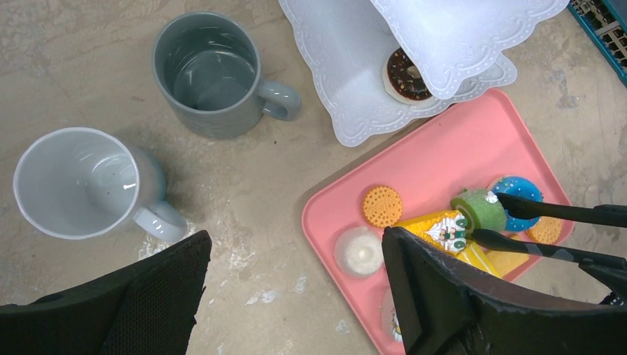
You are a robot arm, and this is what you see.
Which way should the camera pan to push the white mug @ (90, 180) further from the centre of the view, right or left?
Answer:
right
Which direction, as seen by the camera, would carry the white mug @ (90, 180) away from the grey mug @ (216, 92) rather than toward it: right or left?
Answer:
left
If the chocolate donut @ (401, 74) and the grey mug @ (216, 92) were both pushed leftward across the camera's view, which of the grey mug @ (216, 92) or the chocolate donut @ (401, 74) would be in the lead?
Answer:
the grey mug
In image coordinates where y increases downward, which object has the bigger y value: the grey mug @ (216, 92) or the blue donut @ (512, 185)?
Answer:
the blue donut
